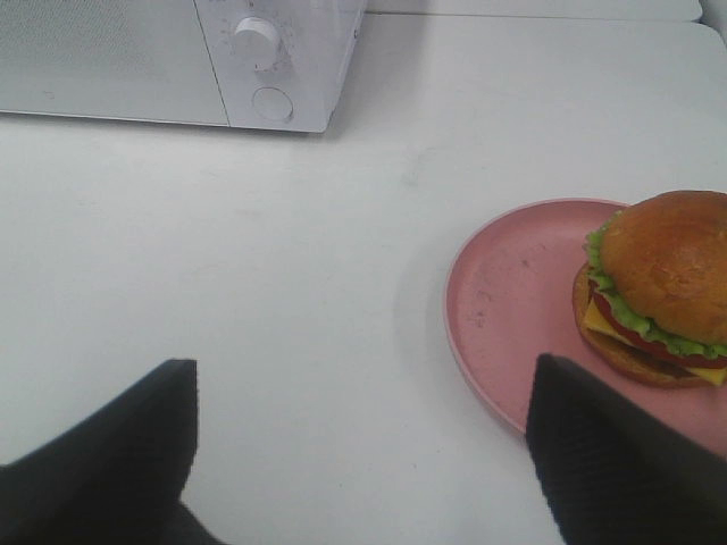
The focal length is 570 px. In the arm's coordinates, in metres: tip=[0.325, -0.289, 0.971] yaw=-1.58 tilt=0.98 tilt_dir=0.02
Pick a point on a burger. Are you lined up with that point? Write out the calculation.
Burger: pixel (659, 290)
Where the gripper would land if lowered straight down: below the image
Gap right in the image ≈ 0.154 m
Gap up in the image ≈ 0.113 m
Image right, in the arm's axes = (cos(yaw), sin(yaw)) = (cos(-1.58), sin(-1.58)) = (-0.009, -1.000)
Image up, in the arm's axes = (-sin(yaw), cos(yaw)) = (1.000, -0.009)
Move = gap right * image right + gap up * image up = 0.154 * (-0.009, -1.000) + 0.113 * (1.000, -0.009) = (0.112, -0.155) m
Target = tip + move = (0.325, -0.289) + (0.112, -0.155) = (0.437, -0.444) m
Distance to move = sqrt(0.112^2 + (-0.155)^2) = 0.191 m
Lined up (within 0.02 m)? 0.191 >= 0.02, so no
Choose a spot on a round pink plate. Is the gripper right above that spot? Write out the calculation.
Round pink plate: pixel (511, 308)
Where the gripper would land if lowered straight down: below the image
Gap right in the image ≈ 0.101 m
Gap up in the image ≈ 0.156 m
Image right, in the arm's axes = (cos(yaw), sin(yaw)) = (cos(-1.58), sin(-1.58)) = (-0.009, -1.000)
Image up, in the arm's axes = (-sin(yaw), cos(yaw)) = (1.000, -0.009)
Move = gap right * image right + gap up * image up = 0.101 * (-0.009, -1.000) + 0.156 * (1.000, -0.009) = (0.155, -0.102) m
Target = tip + move = (0.325, -0.289) + (0.155, -0.102) = (0.480, -0.391) m
Distance to move = sqrt(0.155^2 + (-0.102)^2) = 0.186 m
Lined up (within 0.02 m)? 0.186 >= 0.02, so no
